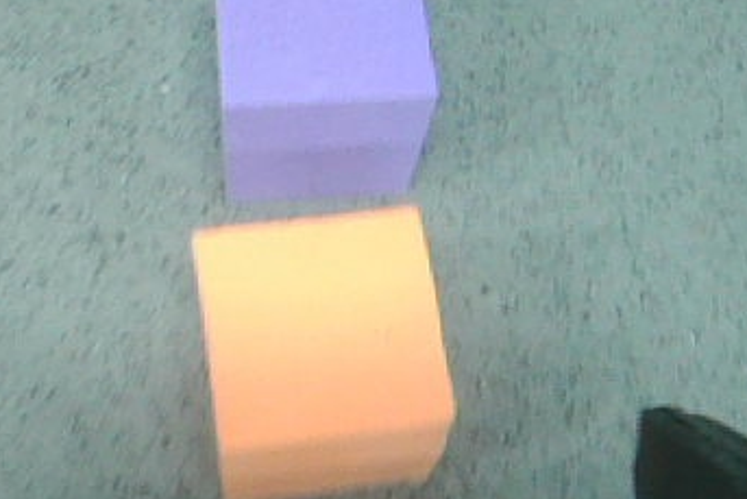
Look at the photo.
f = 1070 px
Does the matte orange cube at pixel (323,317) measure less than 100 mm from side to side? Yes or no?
Yes.
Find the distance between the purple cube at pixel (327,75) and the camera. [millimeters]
299
